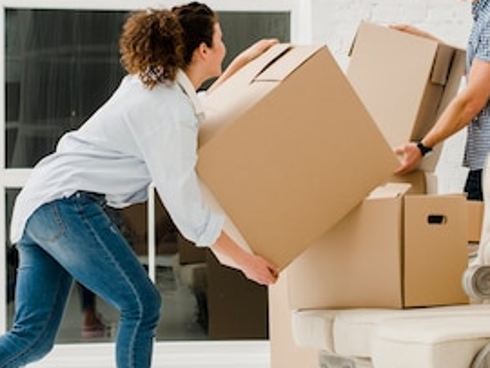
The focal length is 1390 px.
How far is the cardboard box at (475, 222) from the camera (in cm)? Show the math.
Opposite edges: (475, 201), (476, 243)
Actual size ≈ 13.5 cm
Size in the image = √((476 − 475)² + (243 − 201)²) = 42 px
Distance from the camera = focal length × actual size ÷ size in the image = 1390 × 13.5 ÷ 42 = 446.8 cm
